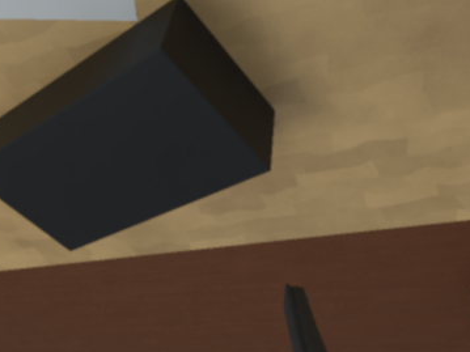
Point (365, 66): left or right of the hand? right
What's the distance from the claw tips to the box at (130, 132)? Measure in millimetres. 112 millimetres
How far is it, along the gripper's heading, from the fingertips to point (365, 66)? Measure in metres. 0.132 metres
